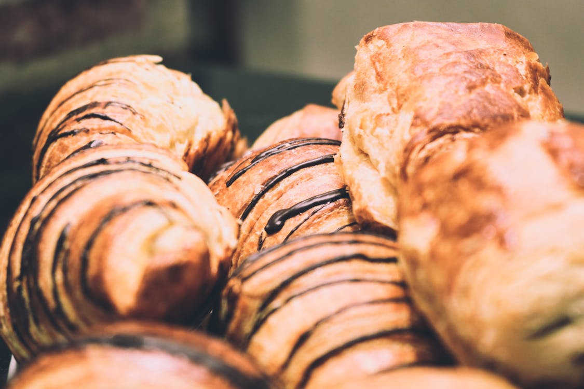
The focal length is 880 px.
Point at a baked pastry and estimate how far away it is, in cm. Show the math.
Location: (431, 102)
Opposite edges: (341, 162), (526, 39)
Apparent size = sqrt((526 - 341)^2 + (162 - 39)^2) = 222 px
Physical size ≈ 7.5 cm
Depth = focal length * physical size / apparent size = 880 * 7.5 / 222 = 29.7 cm
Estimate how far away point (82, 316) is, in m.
0.257
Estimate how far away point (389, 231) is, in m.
0.292
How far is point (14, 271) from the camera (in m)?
0.270
